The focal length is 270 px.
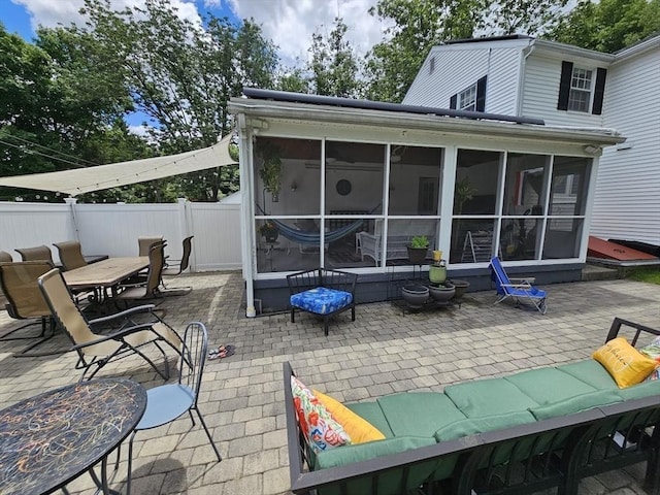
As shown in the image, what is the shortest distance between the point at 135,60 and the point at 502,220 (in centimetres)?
1672

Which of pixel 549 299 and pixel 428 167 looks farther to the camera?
pixel 428 167

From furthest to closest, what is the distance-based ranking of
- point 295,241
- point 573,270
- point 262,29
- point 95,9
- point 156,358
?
point 262,29
point 95,9
point 573,270
point 295,241
point 156,358

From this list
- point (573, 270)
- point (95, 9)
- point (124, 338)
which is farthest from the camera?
point (95, 9)

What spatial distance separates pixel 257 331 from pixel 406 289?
2.43m

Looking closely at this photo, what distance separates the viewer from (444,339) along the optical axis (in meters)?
3.55

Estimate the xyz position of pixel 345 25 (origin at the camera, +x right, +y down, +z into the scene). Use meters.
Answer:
(0.97, -13.44, 16.39)

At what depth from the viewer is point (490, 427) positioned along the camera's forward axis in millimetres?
1141

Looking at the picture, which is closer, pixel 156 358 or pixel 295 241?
pixel 156 358

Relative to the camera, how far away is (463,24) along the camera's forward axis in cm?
1334

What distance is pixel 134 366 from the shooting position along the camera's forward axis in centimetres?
299

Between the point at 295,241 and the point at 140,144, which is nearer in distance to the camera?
the point at 295,241

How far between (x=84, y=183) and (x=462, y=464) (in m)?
7.70

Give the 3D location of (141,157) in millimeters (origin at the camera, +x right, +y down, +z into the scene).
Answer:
(-10336, -4956, 14883)

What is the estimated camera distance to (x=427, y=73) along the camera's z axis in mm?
10820

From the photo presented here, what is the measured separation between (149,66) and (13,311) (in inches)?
571

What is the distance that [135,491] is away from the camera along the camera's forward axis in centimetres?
165

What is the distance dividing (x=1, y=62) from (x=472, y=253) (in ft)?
66.9

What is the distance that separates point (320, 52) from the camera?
55.3ft

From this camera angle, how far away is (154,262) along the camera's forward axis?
404cm

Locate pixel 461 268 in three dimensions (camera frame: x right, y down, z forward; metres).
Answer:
(2.56, 0.41, 5.28)

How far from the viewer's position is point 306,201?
5.99 m

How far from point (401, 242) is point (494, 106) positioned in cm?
656
